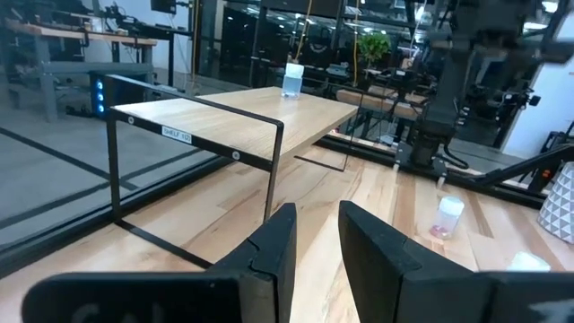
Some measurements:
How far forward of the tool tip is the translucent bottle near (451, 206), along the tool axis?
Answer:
0.302 m
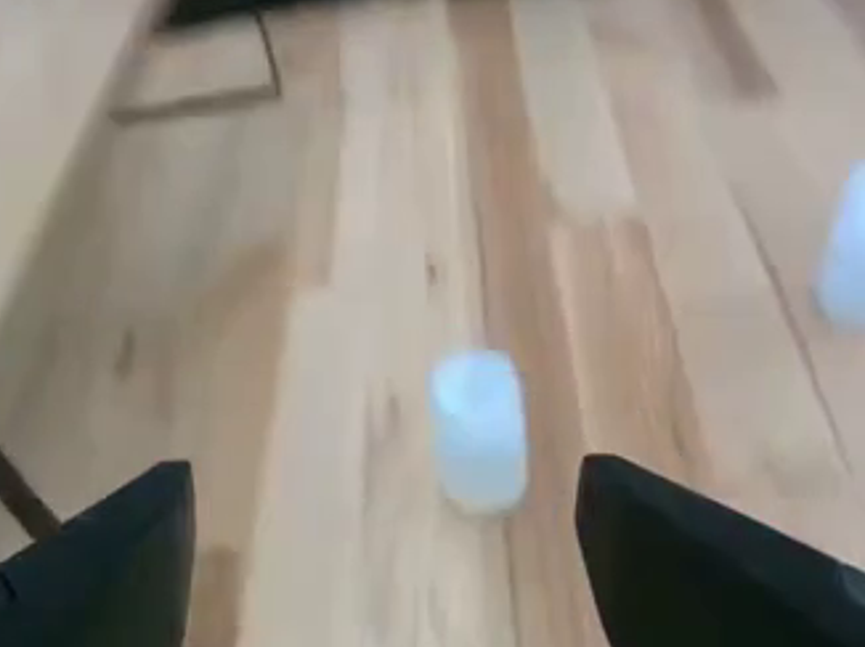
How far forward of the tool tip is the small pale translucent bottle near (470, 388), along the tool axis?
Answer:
0.171 m
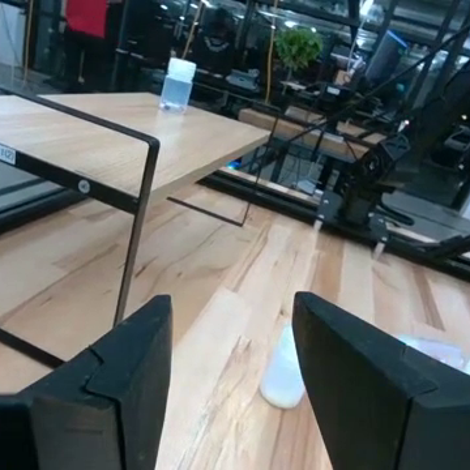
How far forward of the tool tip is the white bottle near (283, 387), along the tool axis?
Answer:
0.167 m
